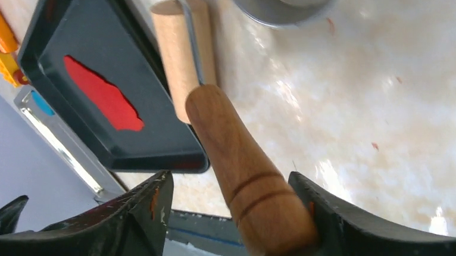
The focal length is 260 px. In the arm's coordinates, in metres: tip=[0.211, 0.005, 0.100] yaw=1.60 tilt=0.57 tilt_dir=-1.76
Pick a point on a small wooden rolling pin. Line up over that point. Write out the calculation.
Small wooden rolling pin: pixel (272, 218)
Spot straight below the gripper: (290, 100)
Error right in the picture: about 0.040 m, ignoring height (the point only appears left of the landing spot because of the viewpoint)
Error up in the picture: about 0.038 m, ignoring height (the point only appears below the landing spot because of the viewpoint)
Picture right, in the arm's axes = (cos(yaw), sin(yaw)) = (cos(1.60), sin(1.60)) = (-0.029, 1.000)
Picture up, in the arm's axes = (-sin(yaw), cos(yaw)) = (-1.000, -0.029)
Move = error right * picture right + error up * picture up = 0.040 * (-0.029, 1.000) + 0.038 * (-1.000, -0.029) = (-0.039, 0.039) m
Target = tip + move = (0.211, 0.005) + (-0.039, 0.039) = (0.172, 0.044) m
Distance to move = sqrt((-0.039)^2 + 0.039^2) = 0.055 m
Already lined up (within 0.02 m)? 0.055 >= 0.02, so no
